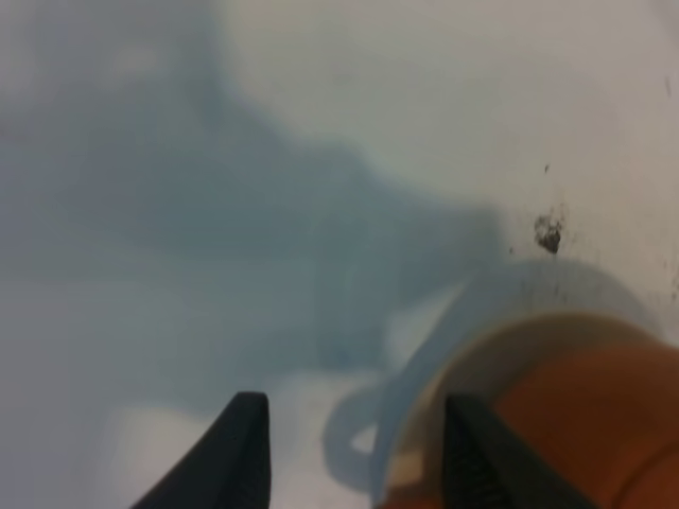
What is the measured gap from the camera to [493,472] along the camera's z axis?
91 millimetres

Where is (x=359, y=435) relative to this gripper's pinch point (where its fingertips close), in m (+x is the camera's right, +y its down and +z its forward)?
(0.001, 0.020, 0.059)

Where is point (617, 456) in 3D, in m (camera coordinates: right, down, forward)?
(0.057, 0.042, 0.137)

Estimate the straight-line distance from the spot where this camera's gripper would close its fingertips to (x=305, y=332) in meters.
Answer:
0.06

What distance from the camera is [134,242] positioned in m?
0.17

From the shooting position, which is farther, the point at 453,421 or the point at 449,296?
the point at 449,296

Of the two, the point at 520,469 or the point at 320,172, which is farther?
the point at 320,172

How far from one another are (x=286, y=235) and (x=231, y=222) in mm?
16

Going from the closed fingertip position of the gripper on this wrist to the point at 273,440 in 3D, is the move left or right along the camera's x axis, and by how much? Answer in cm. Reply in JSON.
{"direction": "left", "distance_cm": 2.3}

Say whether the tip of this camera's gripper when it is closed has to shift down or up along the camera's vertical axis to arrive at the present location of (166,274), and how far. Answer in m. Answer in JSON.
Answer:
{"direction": "up", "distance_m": 0.026}

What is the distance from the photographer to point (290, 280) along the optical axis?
0.593ft

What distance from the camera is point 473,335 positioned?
0.629 ft

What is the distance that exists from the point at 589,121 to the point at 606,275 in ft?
0.16

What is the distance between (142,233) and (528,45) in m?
0.13

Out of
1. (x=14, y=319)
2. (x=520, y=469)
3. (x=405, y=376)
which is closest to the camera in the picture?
(x=520, y=469)

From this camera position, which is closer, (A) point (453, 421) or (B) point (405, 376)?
(A) point (453, 421)

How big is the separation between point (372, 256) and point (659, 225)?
0.10m

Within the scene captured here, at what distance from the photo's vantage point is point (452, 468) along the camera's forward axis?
0.371 feet

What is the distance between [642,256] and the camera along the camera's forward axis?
20.7 centimetres

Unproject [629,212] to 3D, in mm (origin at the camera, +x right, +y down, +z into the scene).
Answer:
(90, -15, 206)

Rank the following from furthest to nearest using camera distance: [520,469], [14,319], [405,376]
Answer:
[405,376], [14,319], [520,469]

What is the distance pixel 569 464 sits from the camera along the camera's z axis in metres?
0.14

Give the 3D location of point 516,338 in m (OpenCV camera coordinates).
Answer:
(0.051, 0.024, 0.193)

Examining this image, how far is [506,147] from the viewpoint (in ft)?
0.65

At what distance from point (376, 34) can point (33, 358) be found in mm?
129

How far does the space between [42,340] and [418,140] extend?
11.7 centimetres

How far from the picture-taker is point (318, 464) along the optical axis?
18.0cm
